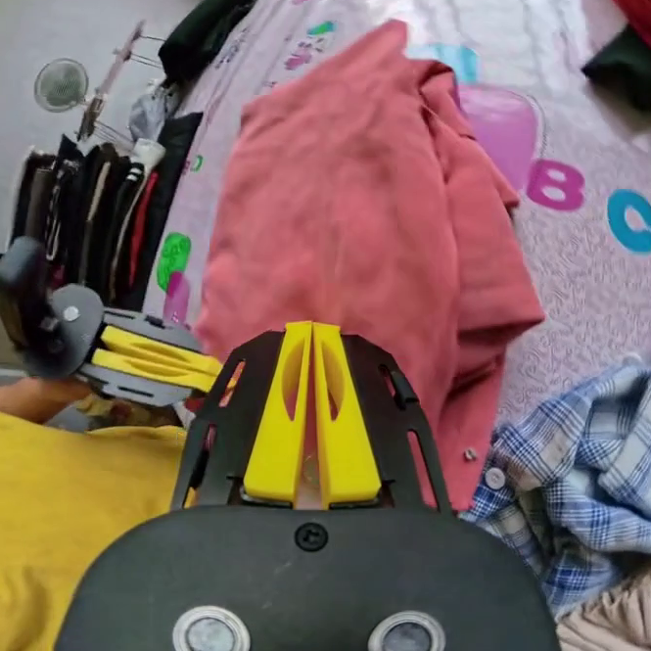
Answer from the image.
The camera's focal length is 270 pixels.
At what distance from the camera does the spot at pixel 189,135 appear? (in centimetres) A rough figure will do.
48

I want the depth gap: how far behind the spot at pixel 494,216 is the spot at pixel 201,264? (in centimetres) A rough figure will do.
26

I'd like to know which is nearer the camera: the spot at pixel 216,151 or the spot at pixel 469,102.
spot at pixel 469,102

